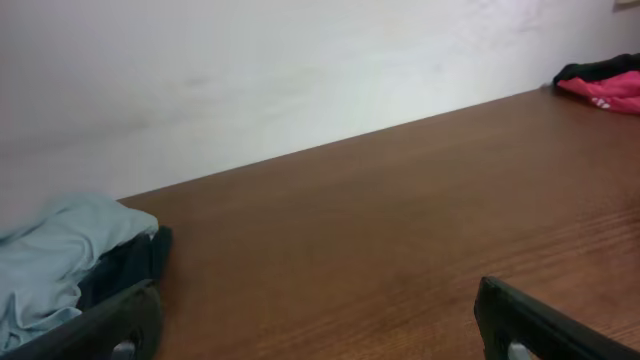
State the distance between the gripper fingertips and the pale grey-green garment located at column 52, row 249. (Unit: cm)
34.6 centimetres
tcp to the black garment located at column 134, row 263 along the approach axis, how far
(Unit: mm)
200 millimetres
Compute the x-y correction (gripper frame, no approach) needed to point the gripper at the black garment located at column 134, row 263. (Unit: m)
0.199 metres to the left, then 0.159 metres down
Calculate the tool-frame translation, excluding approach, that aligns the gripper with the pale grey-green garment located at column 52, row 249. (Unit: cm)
26.4 centimetres to the left, then 12.8 centimetres down
